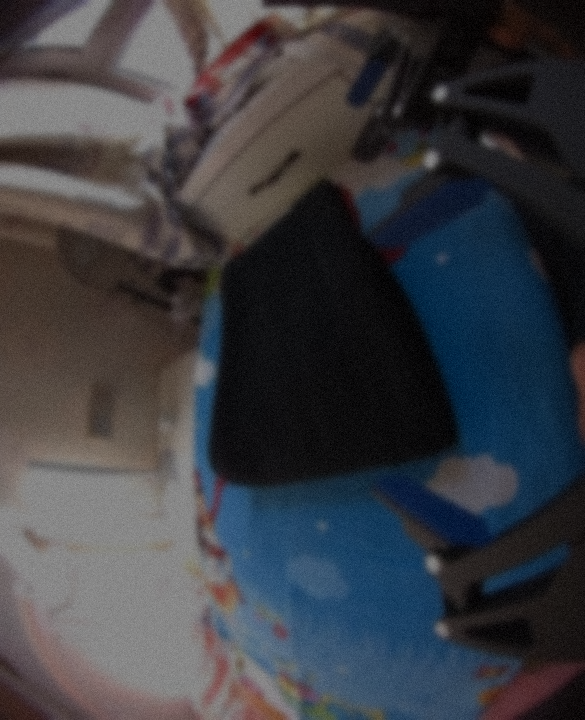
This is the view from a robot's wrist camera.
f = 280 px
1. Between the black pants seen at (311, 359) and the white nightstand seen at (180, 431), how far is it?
about 22.3 in
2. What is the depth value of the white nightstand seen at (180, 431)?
about 27.0 in
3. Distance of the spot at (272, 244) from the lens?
about 13.3 in
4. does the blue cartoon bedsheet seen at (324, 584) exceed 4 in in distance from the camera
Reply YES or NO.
YES
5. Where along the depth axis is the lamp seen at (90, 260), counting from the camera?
about 23.9 in
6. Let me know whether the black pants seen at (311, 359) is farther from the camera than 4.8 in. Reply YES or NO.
YES
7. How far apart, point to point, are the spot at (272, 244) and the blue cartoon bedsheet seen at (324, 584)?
about 17.0 in
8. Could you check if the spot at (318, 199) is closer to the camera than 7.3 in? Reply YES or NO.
NO
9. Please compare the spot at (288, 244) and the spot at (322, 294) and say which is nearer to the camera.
the spot at (322, 294)
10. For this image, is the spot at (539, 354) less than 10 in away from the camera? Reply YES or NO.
YES
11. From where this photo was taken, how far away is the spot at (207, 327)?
about 23.0 in
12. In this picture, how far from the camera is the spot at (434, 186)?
about 2.5 in
